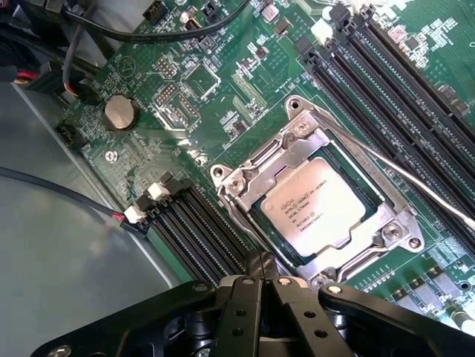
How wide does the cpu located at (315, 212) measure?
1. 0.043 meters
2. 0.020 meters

1.

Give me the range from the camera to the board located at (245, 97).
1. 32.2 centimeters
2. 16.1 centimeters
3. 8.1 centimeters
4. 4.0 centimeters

2.

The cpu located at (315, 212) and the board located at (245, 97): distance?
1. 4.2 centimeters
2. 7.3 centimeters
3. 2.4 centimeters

2.

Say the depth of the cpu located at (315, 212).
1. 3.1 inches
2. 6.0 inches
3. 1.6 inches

2.

